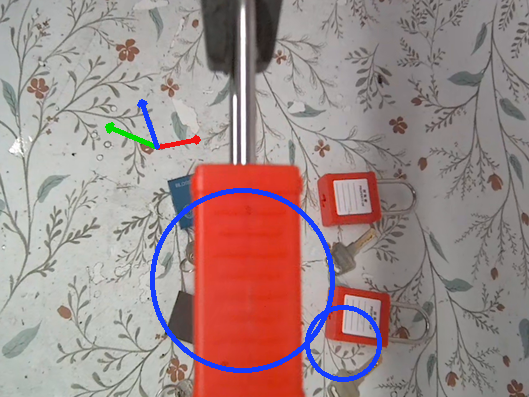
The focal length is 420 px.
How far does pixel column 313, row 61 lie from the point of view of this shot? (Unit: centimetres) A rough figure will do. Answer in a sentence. It's roughly 39 cm from the lens.
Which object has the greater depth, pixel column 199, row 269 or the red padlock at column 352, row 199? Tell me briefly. Looks like the red padlock at column 352, row 199.
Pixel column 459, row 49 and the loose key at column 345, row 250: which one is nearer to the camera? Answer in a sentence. The loose key at column 345, row 250 sits closer.
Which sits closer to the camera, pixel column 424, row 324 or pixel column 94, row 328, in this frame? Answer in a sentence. It looks like pixel column 94, row 328 is nearer.
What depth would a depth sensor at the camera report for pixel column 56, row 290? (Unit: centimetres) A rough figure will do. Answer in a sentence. That's 30 cm.
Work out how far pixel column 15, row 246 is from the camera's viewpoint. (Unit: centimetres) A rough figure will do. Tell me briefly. 30 cm from the camera.
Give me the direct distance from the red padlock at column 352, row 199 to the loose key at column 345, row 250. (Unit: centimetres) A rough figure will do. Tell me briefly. About 4 cm.
